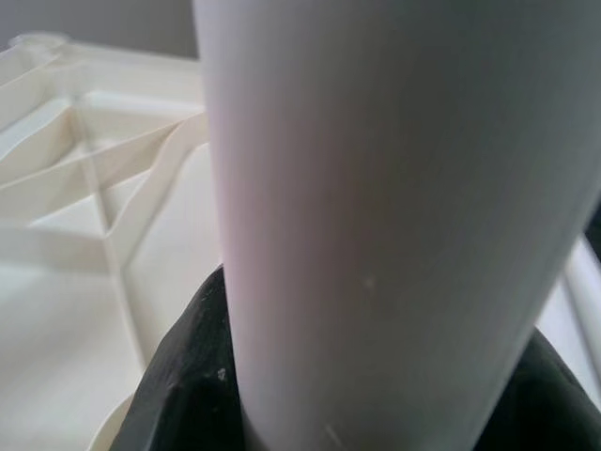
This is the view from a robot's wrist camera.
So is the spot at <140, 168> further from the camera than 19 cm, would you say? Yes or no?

yes

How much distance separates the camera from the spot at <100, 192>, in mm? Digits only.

268

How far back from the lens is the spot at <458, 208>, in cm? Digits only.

5

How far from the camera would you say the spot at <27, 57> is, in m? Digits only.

0.40

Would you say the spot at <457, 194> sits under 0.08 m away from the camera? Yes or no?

yes

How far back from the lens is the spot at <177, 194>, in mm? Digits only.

277

